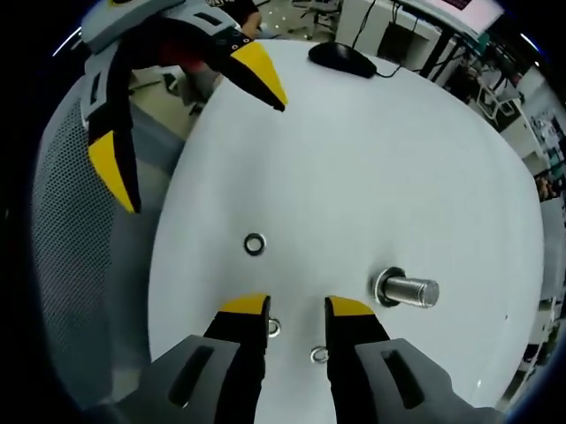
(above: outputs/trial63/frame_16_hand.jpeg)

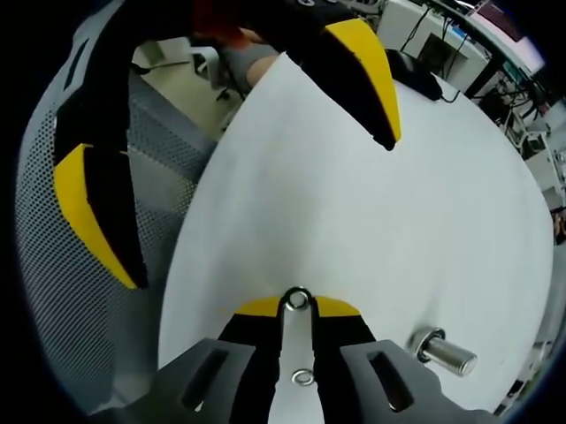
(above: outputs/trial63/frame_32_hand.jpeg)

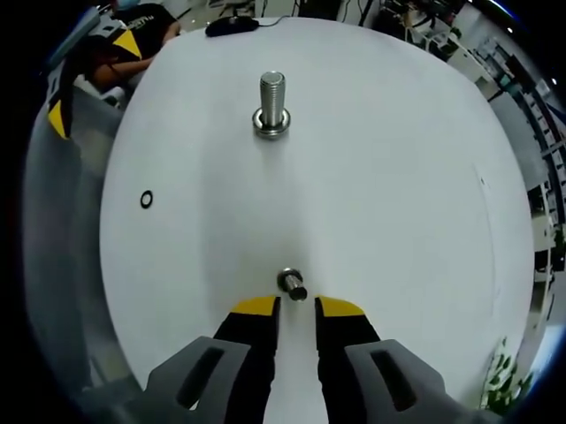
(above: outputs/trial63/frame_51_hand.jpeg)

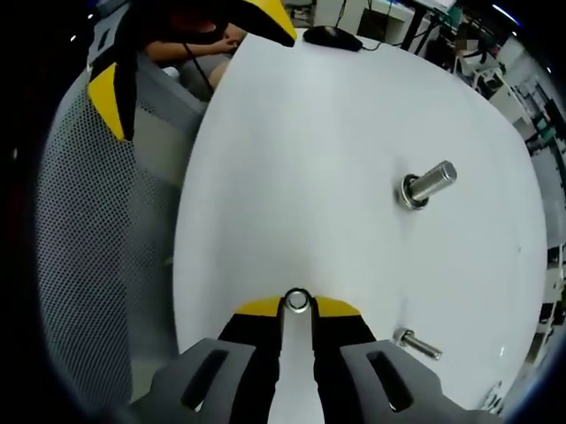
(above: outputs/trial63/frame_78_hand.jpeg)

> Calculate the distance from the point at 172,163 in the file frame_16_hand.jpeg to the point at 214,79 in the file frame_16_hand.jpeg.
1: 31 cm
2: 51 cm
2
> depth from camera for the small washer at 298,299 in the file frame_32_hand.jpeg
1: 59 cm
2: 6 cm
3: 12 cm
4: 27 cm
3
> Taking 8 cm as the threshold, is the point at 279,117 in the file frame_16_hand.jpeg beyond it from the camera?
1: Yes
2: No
1
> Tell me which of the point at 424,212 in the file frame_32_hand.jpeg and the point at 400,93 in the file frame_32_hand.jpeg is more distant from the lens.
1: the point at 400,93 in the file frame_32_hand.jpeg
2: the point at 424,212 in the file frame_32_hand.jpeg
1
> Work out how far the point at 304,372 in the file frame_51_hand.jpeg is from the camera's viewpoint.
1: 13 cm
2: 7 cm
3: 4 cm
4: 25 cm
1
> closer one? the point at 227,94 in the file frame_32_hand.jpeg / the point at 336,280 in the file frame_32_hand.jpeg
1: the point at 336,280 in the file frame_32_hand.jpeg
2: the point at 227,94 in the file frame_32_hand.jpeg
1
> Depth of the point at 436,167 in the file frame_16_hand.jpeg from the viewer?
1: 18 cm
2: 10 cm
1
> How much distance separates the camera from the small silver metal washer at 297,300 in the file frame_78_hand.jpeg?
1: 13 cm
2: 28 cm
1
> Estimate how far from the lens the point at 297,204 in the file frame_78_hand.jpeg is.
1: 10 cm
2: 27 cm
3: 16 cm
3
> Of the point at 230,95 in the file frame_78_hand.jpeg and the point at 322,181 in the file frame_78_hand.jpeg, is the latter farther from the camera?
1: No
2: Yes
1
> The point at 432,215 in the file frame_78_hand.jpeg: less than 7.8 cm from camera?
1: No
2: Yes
1
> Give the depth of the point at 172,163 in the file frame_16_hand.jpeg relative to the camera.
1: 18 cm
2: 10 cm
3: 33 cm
1
